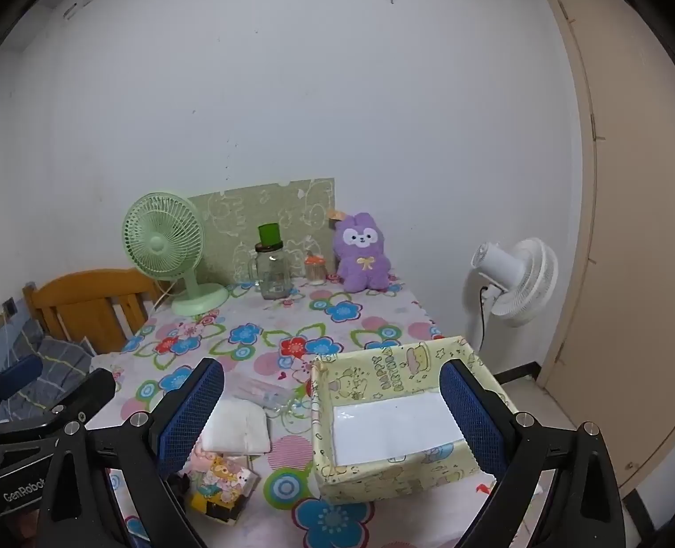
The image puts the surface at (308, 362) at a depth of 17.7 inches.
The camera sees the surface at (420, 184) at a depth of 29.8 inches.
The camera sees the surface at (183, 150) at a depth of 25.2 inches.
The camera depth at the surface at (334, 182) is 28.8 inches.
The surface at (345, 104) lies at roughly 25.7 inches from the camera.
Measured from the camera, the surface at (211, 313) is 24.9 inches away.
